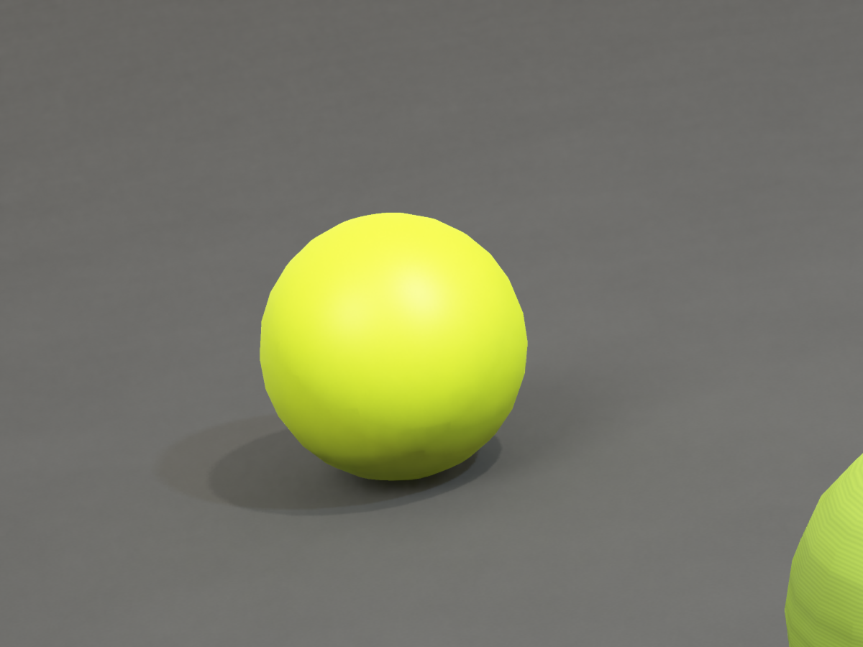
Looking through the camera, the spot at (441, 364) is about 49.9 cm away.
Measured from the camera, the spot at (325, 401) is 50.3 cm away.
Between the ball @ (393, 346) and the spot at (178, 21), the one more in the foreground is the ball @ (393, 346).
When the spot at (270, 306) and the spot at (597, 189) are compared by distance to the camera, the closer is the spot at (270, 306).
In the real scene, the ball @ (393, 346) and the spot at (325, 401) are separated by 2.2 cm, point to point.
